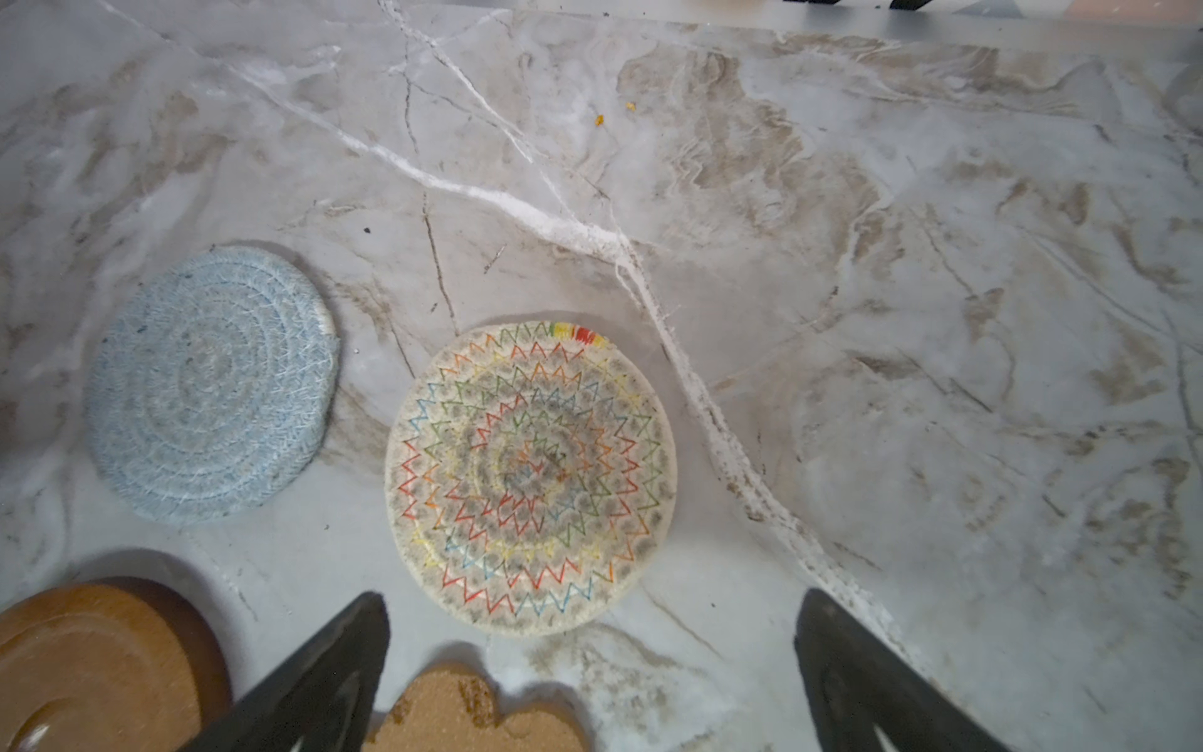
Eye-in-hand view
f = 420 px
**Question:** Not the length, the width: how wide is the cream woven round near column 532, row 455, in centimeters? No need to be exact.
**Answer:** Looks like 11 cm.

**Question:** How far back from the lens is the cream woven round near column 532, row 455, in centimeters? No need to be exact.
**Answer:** 16 cm.

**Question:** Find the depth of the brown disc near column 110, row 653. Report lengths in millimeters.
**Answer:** Maybe 146 mm.

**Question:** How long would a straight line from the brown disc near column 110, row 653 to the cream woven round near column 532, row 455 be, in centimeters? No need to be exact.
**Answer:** That's roughly 16 cm.

